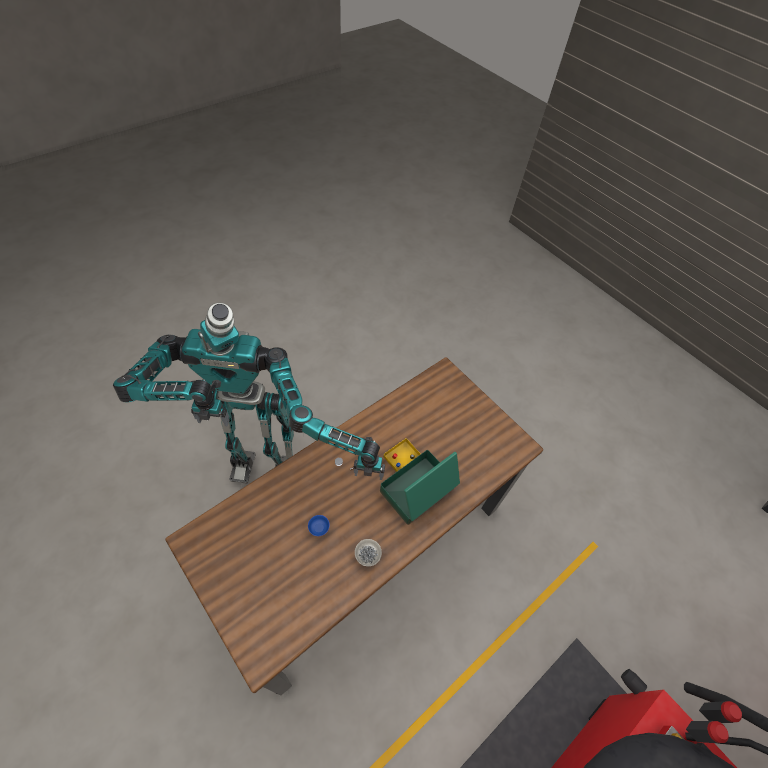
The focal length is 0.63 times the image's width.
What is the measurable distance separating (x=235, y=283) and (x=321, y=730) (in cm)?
308.9

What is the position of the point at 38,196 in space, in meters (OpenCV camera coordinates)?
(-3.094, -1.679, 4.461)

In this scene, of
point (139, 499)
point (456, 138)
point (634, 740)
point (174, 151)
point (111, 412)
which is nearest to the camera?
point (634, 740)

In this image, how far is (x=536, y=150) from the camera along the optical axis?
407.2 cm

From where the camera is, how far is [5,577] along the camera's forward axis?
2.677m

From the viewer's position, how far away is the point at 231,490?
9.948 feet

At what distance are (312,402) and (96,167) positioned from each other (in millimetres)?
3413

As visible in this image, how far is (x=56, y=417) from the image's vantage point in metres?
3.234

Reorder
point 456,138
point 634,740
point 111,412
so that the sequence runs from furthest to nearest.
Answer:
point 456,138
point 111,412
point 634,740

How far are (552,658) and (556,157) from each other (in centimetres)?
354.4

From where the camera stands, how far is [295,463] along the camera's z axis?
2.273m

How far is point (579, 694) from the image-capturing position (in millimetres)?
2533

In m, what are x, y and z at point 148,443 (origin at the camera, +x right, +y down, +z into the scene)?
(-1.500, 0.379, 3.173)

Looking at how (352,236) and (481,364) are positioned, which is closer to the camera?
(481,364)

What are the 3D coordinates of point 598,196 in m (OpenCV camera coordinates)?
(1.655, -1.447, 3.844)

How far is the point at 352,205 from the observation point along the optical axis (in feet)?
15.343

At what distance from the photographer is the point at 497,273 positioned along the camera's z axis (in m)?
4.277

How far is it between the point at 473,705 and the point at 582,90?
395.4 cm

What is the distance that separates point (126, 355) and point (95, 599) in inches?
64.89

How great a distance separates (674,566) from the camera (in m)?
2.943

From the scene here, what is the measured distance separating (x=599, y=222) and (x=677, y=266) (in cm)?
68.3

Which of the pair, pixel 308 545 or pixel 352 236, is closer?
pixel 308 545
